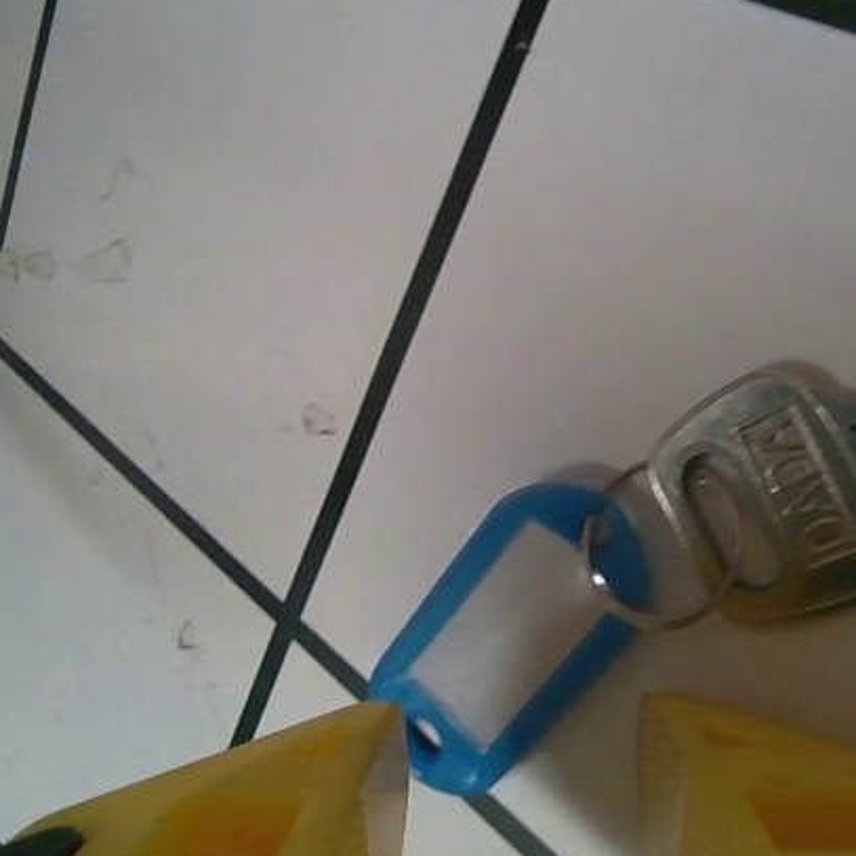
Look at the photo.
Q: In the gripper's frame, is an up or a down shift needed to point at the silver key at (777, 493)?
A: up
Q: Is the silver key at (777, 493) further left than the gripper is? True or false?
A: false
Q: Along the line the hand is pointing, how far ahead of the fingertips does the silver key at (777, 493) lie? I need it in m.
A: 0.006m
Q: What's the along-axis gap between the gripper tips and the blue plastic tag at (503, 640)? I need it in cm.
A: 1.3cm
